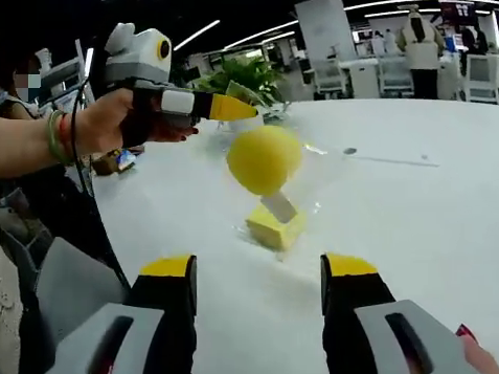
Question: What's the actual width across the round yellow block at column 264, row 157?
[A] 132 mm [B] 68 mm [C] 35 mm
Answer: [B]

